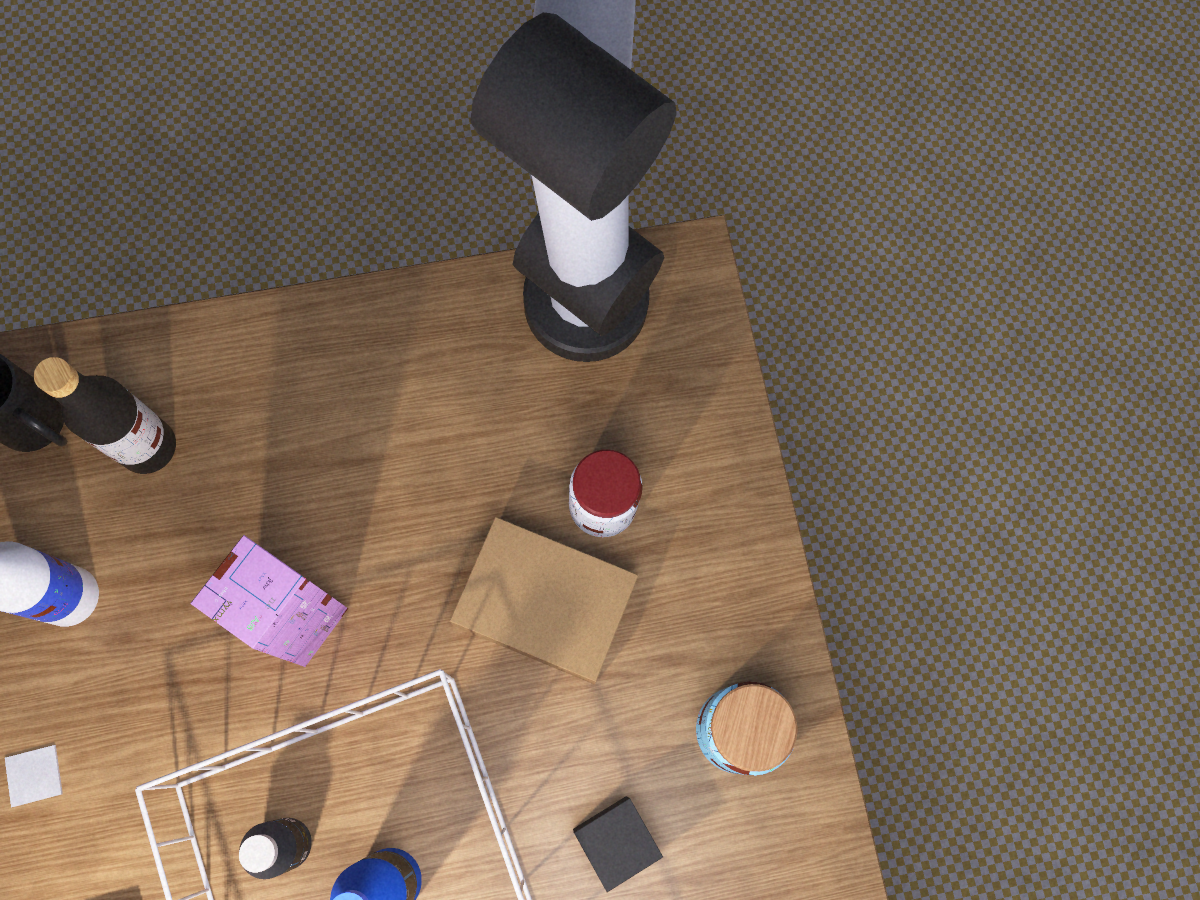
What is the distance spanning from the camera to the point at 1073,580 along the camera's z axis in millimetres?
2001

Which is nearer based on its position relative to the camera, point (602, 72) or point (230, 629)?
point (602, 72)

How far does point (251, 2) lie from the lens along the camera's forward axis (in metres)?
2.227

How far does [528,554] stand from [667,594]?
150 mm

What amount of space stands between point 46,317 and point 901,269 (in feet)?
5.025

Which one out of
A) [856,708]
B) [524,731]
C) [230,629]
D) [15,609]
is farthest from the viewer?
[856,708]

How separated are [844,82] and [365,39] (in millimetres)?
916

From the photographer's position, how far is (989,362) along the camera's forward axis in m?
2.096

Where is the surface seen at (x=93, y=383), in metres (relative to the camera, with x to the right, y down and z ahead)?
(-0.445, -0.058, 1.024)

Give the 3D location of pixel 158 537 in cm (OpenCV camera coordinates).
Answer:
(-44.3, 8.8, 117.0)

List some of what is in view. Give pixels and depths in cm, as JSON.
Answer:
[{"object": "box", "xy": [269, 604], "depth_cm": 95.4}, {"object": "jar", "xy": [604, 493], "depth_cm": 109.2}]

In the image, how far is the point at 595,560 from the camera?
1.135 metres

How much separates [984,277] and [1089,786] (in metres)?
0.902

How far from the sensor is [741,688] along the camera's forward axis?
3.438ft

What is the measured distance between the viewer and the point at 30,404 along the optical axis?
1.122 m

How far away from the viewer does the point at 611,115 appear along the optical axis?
0.787 meters

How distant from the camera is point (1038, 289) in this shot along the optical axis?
7.007 ft

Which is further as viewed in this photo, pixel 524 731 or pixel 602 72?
pixel 524 731
